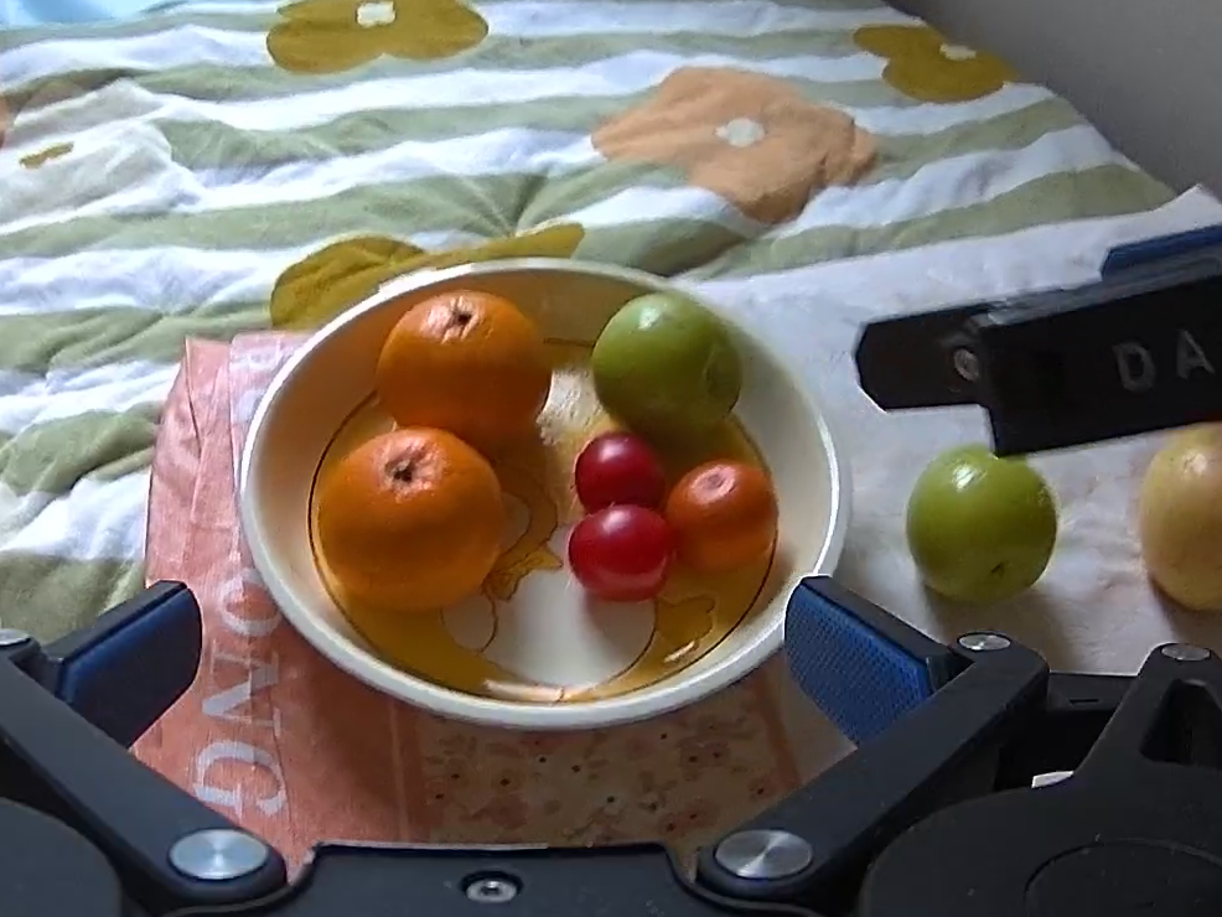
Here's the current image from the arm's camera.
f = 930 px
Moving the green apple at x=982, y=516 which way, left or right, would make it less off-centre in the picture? Left
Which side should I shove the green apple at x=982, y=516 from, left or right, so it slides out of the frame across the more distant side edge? Right
